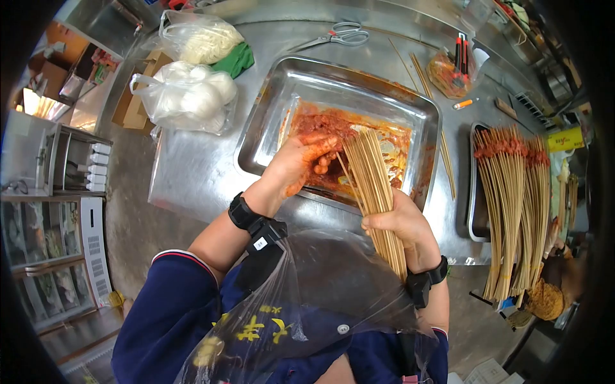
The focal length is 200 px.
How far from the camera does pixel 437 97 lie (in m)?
0.38

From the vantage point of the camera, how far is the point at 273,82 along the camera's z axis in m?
0.39

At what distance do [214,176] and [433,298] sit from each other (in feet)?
1.62

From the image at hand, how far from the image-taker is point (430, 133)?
34.9 centimetres

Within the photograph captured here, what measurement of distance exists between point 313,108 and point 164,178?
413 millimetres

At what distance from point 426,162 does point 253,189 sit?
0.34 meters

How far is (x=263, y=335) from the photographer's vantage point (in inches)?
5.26

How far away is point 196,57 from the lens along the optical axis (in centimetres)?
37.6

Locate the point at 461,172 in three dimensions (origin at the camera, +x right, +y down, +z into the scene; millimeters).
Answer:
(390, -43, 362)

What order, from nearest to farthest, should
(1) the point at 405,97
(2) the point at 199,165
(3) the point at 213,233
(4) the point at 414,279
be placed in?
(4) the point at 414,279 < (3) the point at 213,233 < (1) the point at 405,97 < (2) the point at 199,165

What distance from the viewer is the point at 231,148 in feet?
1.40

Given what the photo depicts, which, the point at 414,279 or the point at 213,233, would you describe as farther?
the point at 213,233

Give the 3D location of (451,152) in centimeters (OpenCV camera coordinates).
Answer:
(36.1, -9.0, 36.7)

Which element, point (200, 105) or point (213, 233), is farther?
point (200, 105)

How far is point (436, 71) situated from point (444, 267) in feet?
1.45

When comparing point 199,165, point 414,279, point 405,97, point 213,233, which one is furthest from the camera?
point 199,165

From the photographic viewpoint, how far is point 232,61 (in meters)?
0.41

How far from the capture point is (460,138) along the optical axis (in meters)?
0.37

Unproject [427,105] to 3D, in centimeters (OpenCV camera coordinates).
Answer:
(29.3, -19.6, 35.6)

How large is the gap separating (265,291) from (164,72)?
46.7 centimetres

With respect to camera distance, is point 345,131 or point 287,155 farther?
point 345,131

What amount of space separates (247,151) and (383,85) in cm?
32.4

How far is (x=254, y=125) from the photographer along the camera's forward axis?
380 millimetres
